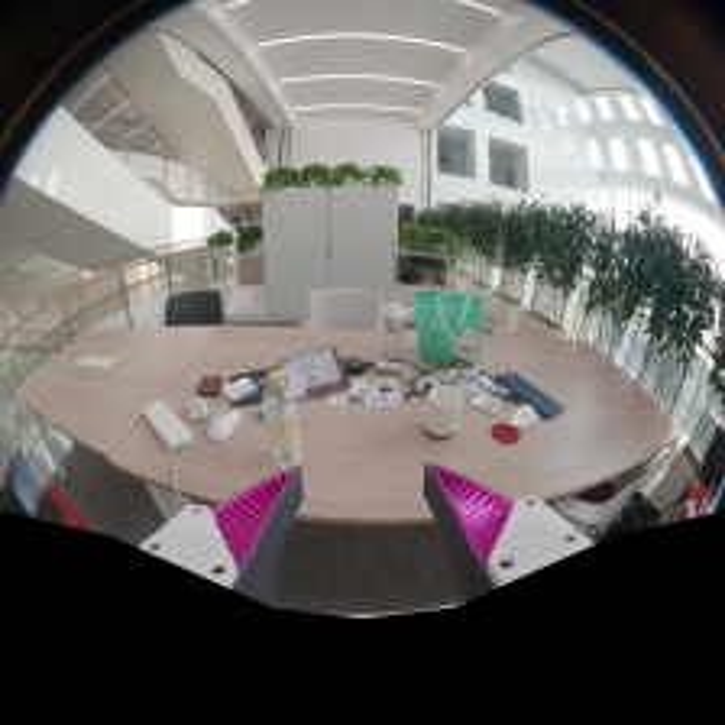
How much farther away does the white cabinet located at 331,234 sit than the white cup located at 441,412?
Looks like 2.37 m.
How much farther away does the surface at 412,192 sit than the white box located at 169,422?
Looks like 6.99 m.
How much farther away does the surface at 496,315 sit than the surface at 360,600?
Looks like 2.82 m.
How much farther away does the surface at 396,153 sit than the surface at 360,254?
Looks like 3.89 m.
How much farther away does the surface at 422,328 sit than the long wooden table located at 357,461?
Looks like 0.43 m.
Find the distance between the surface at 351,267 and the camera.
3.18 m or so.
